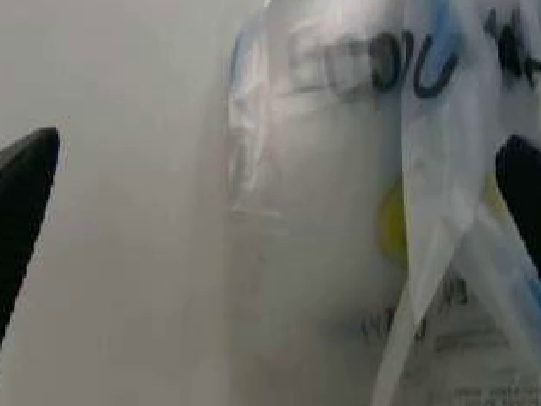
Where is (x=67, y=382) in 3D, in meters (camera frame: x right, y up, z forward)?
(-0.151, -0.100, 0.412)

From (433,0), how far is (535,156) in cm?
30.5

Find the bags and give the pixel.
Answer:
(439,214)

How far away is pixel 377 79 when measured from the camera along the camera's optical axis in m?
0.39

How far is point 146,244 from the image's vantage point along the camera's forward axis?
0.41 meters

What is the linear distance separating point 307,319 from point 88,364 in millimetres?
165

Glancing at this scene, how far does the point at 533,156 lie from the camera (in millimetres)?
115

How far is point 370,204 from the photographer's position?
1.302ft

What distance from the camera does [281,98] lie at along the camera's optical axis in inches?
14.64

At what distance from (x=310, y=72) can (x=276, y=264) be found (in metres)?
0.10

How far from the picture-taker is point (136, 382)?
1.406 ft

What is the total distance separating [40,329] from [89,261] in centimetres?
5.2

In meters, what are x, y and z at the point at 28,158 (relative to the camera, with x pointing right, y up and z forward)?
(-0.047, 0.006, 0.105)

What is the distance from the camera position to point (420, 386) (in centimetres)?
42.6

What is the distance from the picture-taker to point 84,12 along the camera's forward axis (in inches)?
14.27
